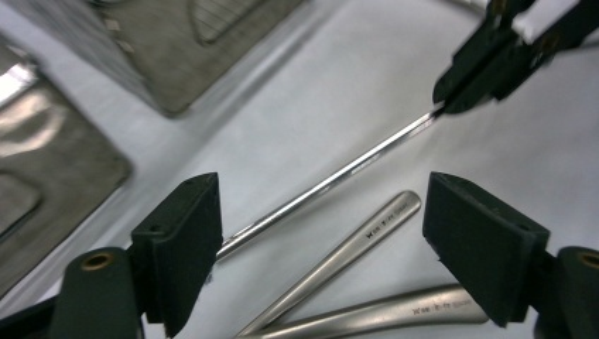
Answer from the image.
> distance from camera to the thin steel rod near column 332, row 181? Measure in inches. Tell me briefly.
Roughly 6.7 in.
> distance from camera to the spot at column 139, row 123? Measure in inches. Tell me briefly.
Roughly 7.1 in.
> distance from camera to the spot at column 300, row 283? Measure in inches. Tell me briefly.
Roughly 5.7 in.
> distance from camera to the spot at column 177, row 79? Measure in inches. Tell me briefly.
Roughly 6.4 in.
